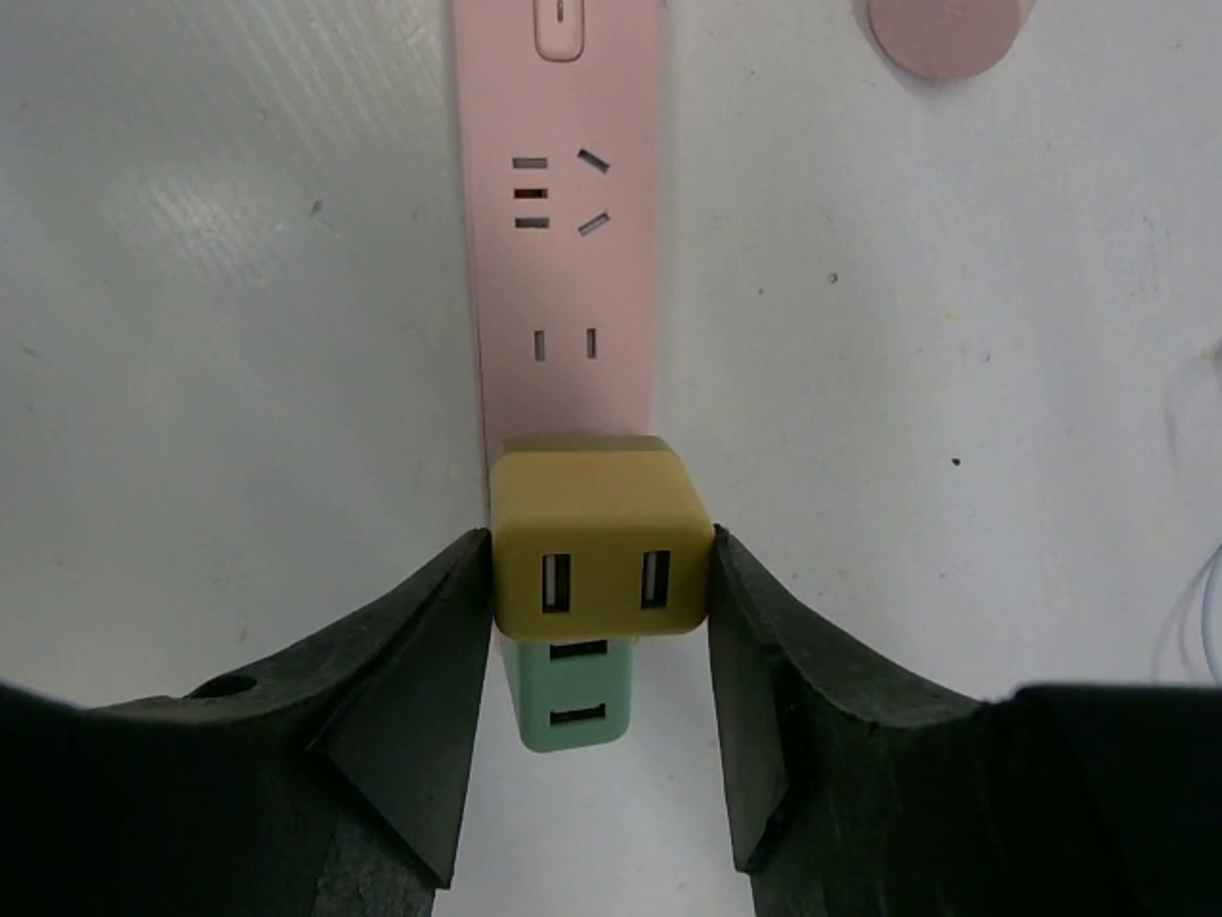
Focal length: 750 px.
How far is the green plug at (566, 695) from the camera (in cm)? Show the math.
Actual span ≈ 2.6 cm
Opposite edges: (512, 695), (631, 695)
Span in pixels = 631 - 512 = 119 px
Distance = focal length * actual span / span in pixels = 750 * 2.6 / 119 = 16.4 cm
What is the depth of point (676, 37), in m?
0.186
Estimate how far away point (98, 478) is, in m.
0.195
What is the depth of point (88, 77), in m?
0.163
